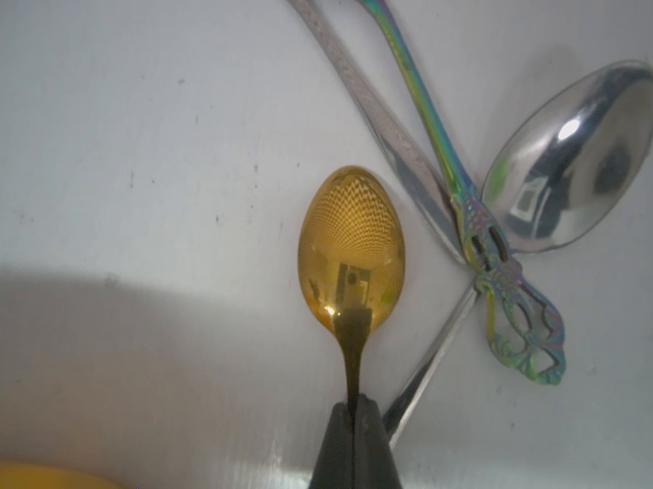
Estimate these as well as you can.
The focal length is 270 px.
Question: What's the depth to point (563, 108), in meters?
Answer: 0.085 meters.

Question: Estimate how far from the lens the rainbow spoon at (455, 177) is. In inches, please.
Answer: 3.8 inches.

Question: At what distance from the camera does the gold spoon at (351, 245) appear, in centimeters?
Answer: 8.9 centimeters.

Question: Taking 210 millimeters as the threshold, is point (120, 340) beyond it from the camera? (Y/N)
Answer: N.

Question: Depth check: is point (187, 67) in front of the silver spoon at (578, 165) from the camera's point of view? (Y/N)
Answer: N.

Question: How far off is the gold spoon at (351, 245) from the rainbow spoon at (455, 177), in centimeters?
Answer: 4.3 centimeters.

